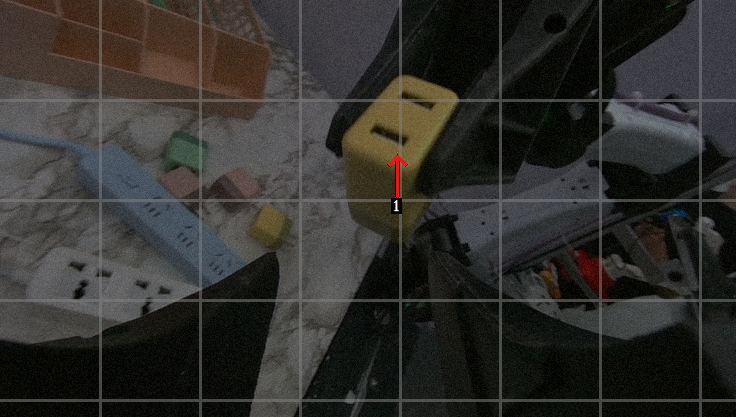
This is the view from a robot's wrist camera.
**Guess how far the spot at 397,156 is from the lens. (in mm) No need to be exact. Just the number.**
110

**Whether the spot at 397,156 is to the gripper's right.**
yes

